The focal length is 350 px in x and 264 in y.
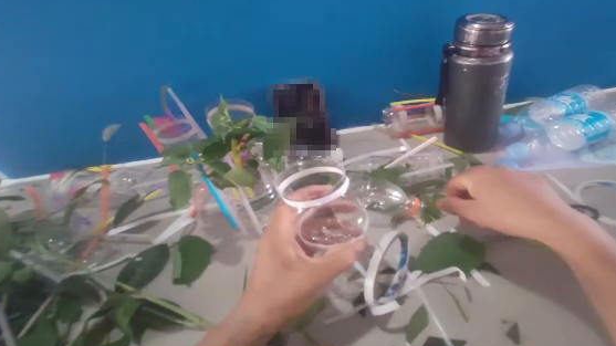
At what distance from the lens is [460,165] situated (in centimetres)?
50.5

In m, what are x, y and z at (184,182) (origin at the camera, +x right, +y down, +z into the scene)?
(-0.117, 0.008, 0.369)

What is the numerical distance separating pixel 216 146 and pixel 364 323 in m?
0.289

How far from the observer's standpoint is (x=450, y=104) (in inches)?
18.70

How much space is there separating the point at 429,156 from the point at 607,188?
23.8 centimetres

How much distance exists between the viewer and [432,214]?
0.439m

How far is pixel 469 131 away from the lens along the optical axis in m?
0.494

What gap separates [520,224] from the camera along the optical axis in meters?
0.288

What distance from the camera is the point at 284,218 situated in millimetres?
324

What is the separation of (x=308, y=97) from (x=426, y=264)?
346 mm

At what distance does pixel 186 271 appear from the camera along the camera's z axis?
0.460m

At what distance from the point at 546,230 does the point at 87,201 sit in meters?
0.614

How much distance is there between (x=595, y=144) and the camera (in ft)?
1.613

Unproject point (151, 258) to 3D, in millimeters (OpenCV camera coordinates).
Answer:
(-183, 128, 491)

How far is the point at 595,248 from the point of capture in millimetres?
257

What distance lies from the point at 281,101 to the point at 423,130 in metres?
0.256

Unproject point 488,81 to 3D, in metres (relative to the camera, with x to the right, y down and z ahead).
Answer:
(0.235, -0.157, 0.409)
